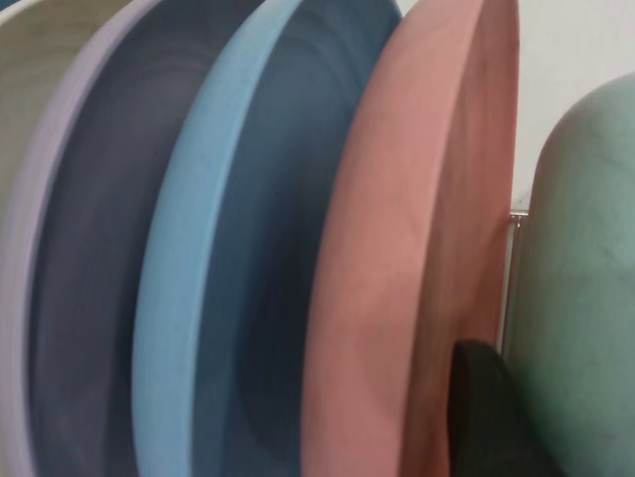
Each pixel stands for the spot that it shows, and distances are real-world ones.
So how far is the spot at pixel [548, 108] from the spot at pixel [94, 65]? 219 mm
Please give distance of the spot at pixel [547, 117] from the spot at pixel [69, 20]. 211 mm
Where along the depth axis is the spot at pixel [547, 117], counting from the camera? 294 mm
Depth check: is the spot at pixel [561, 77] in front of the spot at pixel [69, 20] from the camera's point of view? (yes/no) No
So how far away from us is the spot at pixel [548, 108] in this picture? 294 mm
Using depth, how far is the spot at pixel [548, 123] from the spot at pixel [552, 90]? 16 mm
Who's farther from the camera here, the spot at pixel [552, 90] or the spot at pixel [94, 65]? The spot at pixel [552, 90]
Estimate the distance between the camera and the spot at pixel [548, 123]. 294 mm
